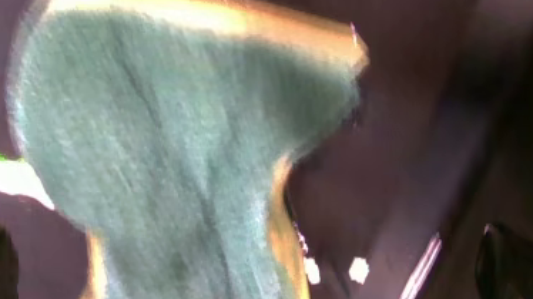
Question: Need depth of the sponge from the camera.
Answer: 89 millimeters.

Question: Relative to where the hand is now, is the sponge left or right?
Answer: Left.

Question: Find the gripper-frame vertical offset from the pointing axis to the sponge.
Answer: Up by 33 millimeters.

